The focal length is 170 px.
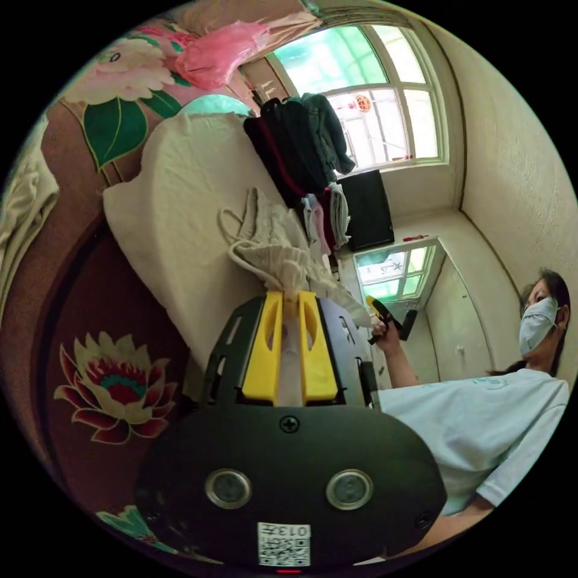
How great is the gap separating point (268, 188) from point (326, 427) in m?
0.490

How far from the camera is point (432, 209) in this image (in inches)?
61.82

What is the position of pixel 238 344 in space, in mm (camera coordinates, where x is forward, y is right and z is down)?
(80, -27, 26)

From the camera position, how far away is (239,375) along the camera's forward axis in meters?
0.066

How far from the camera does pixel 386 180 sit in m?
1.431

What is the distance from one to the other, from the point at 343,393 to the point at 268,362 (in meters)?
0.035

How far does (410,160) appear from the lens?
3.944 ft

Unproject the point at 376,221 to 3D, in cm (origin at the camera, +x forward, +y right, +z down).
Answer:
(156.8, 89.0, -75.7)

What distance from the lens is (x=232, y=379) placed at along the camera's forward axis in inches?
2.55

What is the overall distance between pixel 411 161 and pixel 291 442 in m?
2.261

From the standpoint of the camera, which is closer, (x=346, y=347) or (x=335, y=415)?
(x=335, y=415)

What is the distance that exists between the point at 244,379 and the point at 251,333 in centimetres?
2.6

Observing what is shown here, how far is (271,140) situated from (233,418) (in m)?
0.548

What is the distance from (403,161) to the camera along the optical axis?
4.048 feet

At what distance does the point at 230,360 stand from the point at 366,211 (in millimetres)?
1868

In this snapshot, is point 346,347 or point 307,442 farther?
point 346,347

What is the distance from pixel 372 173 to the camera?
4.200ft

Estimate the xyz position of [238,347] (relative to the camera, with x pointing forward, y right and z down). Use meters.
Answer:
(0.079, -0.027, 0.026)

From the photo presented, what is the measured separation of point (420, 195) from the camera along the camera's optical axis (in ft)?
4.802

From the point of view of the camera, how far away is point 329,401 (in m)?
0.060

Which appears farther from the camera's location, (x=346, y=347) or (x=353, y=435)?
(x=346, y=347)
